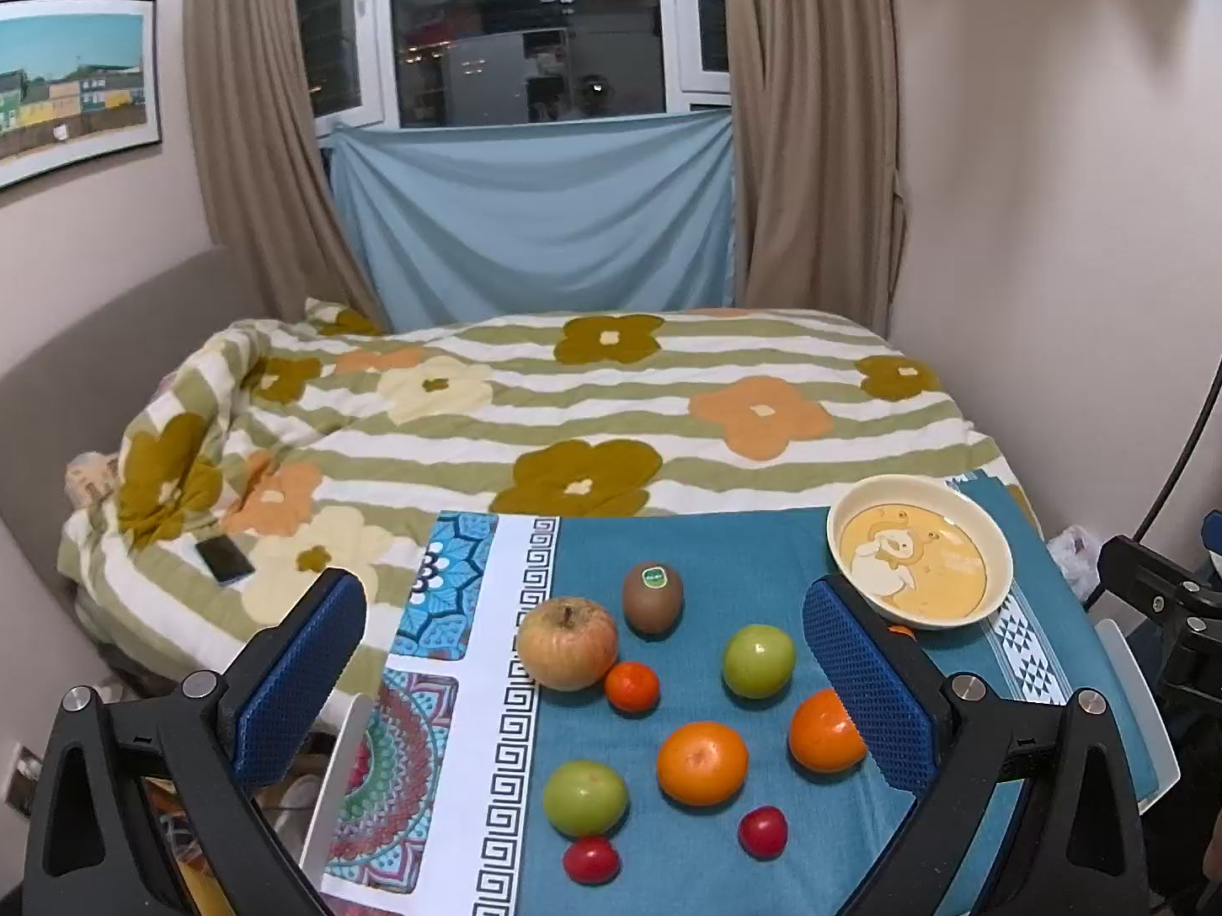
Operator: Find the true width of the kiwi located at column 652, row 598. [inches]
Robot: 2.0in.
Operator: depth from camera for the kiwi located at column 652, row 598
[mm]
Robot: 390mm.
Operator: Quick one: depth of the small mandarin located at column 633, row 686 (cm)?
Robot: 32.9cm.
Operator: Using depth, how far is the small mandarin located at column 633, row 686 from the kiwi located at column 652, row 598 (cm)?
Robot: 7.9cm.
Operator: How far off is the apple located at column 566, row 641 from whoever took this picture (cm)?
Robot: 33.0cm.
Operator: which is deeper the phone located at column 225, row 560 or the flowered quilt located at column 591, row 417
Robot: The flowered quilt.
